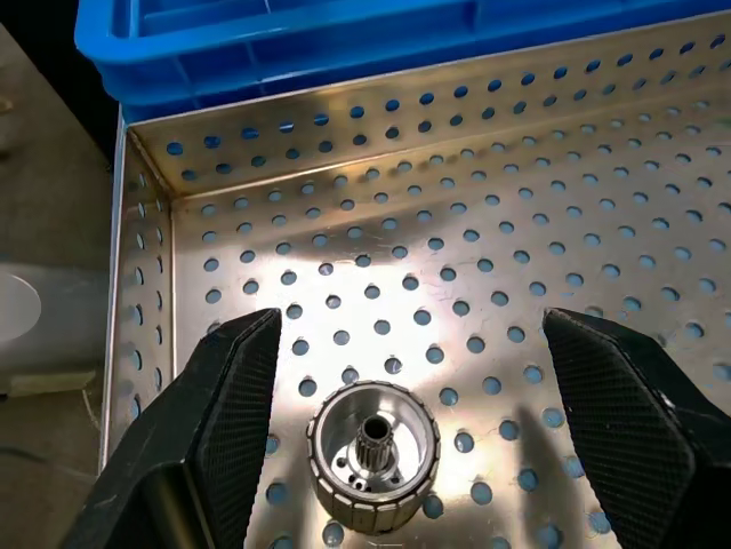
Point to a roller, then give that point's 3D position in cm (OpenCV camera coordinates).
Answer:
[377, 455], at (0.4, 4.7, 11.5)

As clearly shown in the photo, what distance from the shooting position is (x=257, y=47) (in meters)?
0.164

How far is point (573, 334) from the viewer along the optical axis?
9.1 centimetres

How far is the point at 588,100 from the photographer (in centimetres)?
20.1

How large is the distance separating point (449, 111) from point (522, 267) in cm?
7.4

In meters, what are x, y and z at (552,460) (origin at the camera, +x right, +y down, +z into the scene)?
(0.059, 0.057, 0.136)

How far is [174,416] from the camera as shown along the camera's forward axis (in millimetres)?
62

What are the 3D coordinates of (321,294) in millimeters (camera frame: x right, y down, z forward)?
(-15, 8, 171)

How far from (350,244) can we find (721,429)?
0.136m

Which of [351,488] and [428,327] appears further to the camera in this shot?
[428,327]

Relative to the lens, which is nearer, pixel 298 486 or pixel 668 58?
pixel 298 486

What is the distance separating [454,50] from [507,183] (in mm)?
59

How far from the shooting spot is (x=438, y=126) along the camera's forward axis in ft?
0.644

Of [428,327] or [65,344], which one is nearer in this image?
[428,327]

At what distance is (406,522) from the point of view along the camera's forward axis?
128mm

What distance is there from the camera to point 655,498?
0.065m

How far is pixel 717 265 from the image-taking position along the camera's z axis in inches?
6.47

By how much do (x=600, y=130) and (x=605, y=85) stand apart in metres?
0.020
